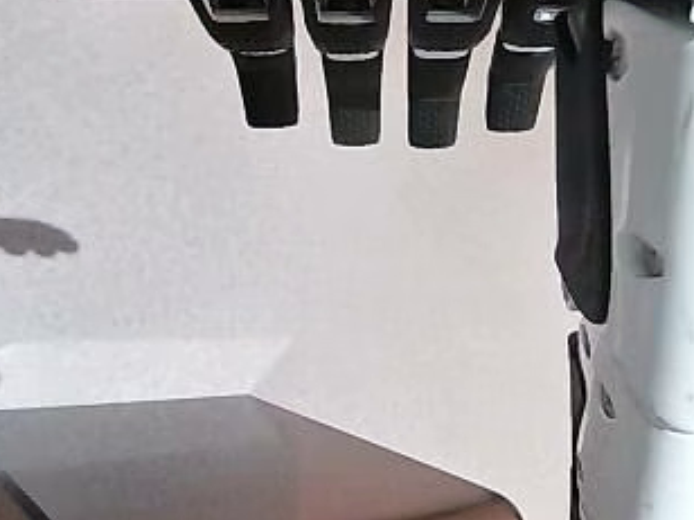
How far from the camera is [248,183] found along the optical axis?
826mm

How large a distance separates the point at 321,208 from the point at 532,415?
44.9 cm

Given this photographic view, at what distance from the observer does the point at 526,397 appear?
1059 mm

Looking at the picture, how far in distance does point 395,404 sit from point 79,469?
0.48 meters

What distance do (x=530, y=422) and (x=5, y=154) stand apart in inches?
29.84

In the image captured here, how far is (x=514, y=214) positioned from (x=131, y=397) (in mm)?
620

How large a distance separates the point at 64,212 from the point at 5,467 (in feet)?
0.91

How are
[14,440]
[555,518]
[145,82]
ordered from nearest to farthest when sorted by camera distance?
1. [14,440]
2. [145,82]
3. [555,518]

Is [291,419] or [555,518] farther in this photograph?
[555,518]

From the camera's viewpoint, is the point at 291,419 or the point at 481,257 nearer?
the point at 291,419

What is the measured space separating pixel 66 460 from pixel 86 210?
0.908 feet

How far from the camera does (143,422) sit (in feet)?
2.10

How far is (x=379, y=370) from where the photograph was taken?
903mm

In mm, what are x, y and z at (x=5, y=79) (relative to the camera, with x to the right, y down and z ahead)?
(-305, -164, 679)

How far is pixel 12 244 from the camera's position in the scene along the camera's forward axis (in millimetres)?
668

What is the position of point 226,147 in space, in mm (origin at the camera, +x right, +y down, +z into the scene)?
(-130, -125, 815)

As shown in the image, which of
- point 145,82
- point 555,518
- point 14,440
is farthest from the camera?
point 555,518

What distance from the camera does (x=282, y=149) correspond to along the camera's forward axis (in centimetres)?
86.0

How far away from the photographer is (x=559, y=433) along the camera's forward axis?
1090 millimetres

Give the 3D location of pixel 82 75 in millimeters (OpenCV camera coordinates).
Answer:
(-254, -180, 725)

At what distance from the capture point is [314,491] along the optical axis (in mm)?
469

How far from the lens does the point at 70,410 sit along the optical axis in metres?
0.67
